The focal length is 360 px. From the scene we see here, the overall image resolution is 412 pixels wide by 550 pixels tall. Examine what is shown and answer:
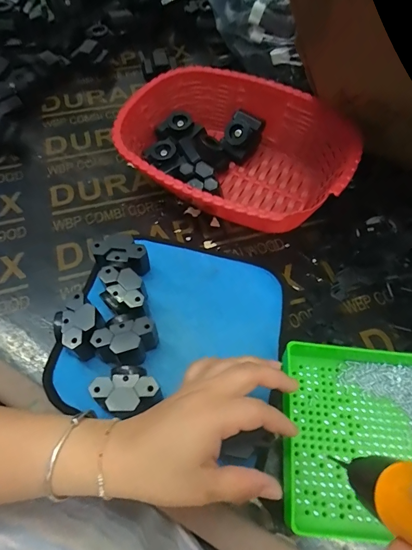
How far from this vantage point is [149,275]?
16.00 inches

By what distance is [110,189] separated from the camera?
0.48 m

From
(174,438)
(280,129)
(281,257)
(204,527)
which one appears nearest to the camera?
(174,438)

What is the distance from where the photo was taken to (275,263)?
0.42 metres

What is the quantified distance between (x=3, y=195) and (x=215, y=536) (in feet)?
1.46

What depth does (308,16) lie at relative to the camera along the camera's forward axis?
324 mm

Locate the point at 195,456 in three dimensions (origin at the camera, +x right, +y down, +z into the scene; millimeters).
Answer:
(-7, 114, 226)

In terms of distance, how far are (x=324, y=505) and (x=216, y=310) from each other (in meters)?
0.20

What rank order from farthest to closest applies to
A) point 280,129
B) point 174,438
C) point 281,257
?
point 280,129 → point 281,257 → point 174,438

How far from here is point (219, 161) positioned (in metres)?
0.46

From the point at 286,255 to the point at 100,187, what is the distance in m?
0.26

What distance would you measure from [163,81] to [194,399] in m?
0.41

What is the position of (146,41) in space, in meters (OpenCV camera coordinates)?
(-0.108, -0.424, 0.656)

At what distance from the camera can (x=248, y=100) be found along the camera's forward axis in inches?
18.43

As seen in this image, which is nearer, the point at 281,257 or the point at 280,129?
the point at 281,257

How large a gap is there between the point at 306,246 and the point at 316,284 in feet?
0.17

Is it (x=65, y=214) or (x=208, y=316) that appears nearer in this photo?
(x=208, y=316)

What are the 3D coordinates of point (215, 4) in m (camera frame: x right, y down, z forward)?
(0.015, -0.408, 0.545)

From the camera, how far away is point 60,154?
504 millimetres

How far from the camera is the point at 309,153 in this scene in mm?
455

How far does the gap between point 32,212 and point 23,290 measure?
111 mm

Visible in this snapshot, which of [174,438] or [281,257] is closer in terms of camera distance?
[174,438]

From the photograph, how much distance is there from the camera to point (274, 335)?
0.37 metres
